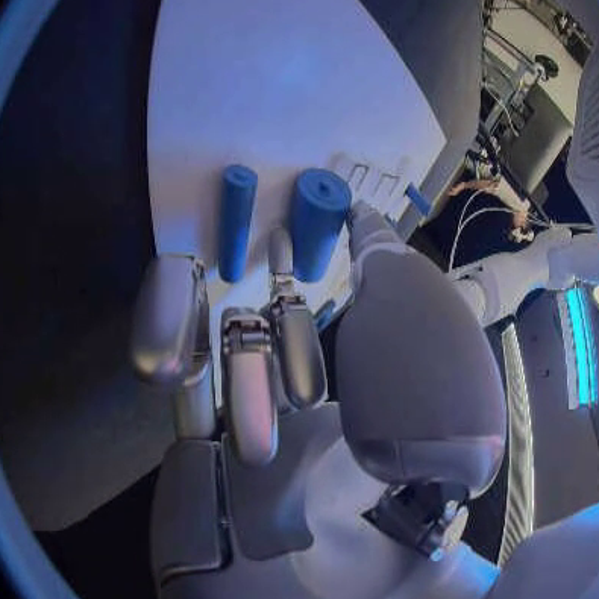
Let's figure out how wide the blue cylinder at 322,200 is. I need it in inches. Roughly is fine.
1 inch
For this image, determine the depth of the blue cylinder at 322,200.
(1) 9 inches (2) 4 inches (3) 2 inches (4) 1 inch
2
